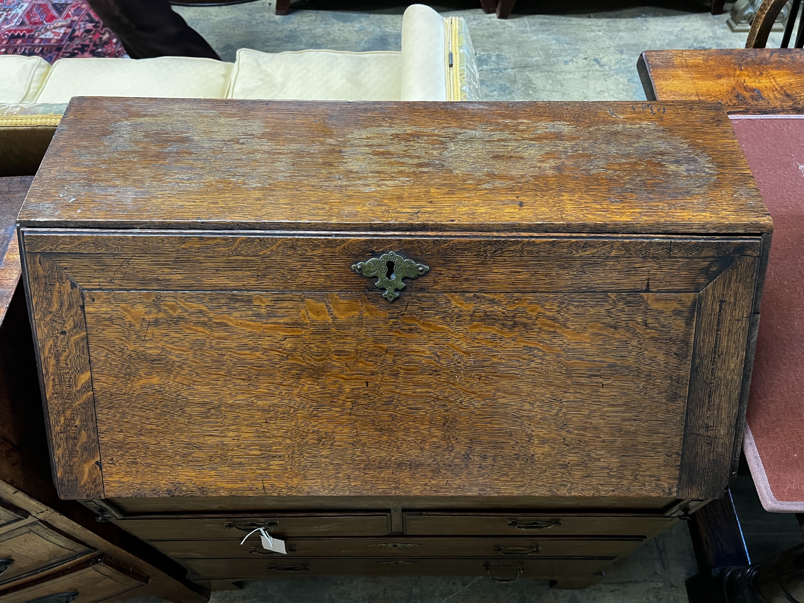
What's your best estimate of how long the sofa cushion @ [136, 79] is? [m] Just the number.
0.51
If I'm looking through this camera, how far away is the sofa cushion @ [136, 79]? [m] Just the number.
2.70
